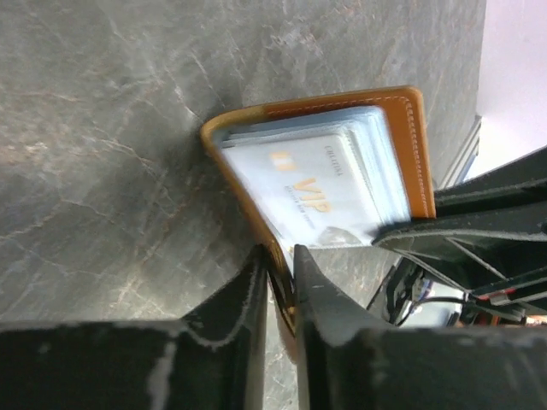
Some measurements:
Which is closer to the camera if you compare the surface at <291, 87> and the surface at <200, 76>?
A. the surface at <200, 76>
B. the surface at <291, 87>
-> A
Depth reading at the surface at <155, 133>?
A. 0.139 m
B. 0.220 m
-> A
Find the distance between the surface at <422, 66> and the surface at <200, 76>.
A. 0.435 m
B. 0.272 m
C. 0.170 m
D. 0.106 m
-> B
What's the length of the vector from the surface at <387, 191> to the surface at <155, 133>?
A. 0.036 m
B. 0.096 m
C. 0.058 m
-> B
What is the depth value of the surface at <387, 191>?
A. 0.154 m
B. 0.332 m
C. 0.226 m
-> A
